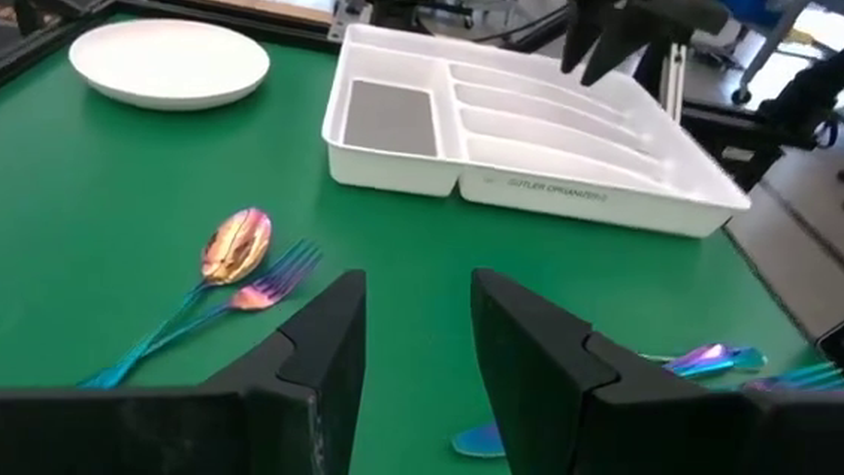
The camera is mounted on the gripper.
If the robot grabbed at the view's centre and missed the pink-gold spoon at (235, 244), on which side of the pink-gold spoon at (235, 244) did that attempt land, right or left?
right

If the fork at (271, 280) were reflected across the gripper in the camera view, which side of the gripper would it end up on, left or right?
right

